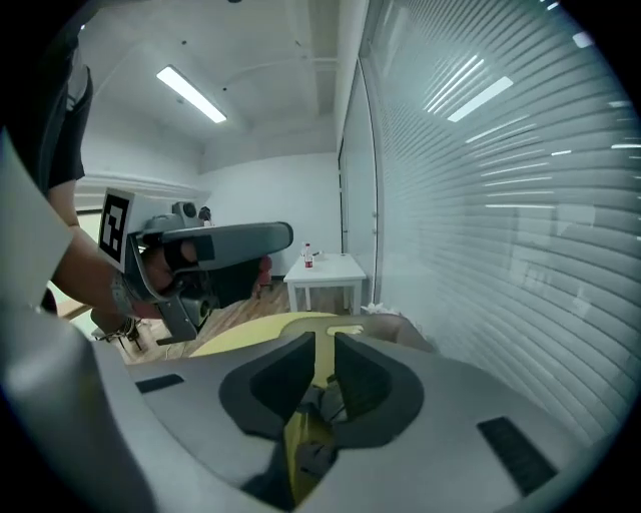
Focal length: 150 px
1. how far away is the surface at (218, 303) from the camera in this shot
around 0.149 m
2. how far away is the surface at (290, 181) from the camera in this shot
around 2.661 m
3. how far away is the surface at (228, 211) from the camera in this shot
around 2.800 m
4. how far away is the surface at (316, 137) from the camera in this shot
around 2.482 m
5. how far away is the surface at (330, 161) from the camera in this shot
around 2.574 m
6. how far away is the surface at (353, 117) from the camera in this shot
around 1.111 m
